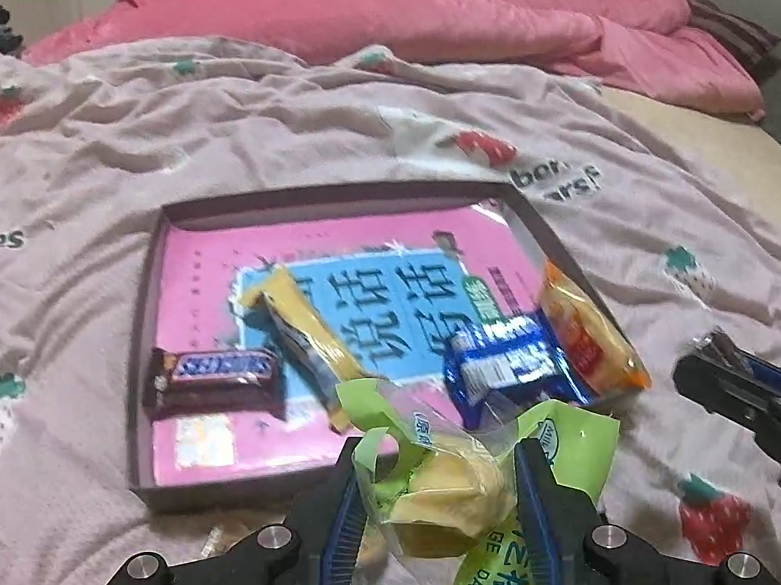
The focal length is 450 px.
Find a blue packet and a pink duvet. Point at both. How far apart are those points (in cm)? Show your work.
Blue packet: at (515, 357), depth ≈ 25.8 cm
Pink duvet: at (633, 39), depth ≈ 94.3 cm
Gap in the image plane ≈ 91.8 cm
Depth gap = 94.3 - 25.8 = 68.5 cm
Total distance = √(gap in the image plane² + depth gap²) = √(91.8² + 68.5²) = 114.5 cm
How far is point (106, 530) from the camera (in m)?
0.164
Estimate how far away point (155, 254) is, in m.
0.270
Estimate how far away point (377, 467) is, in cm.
10.6
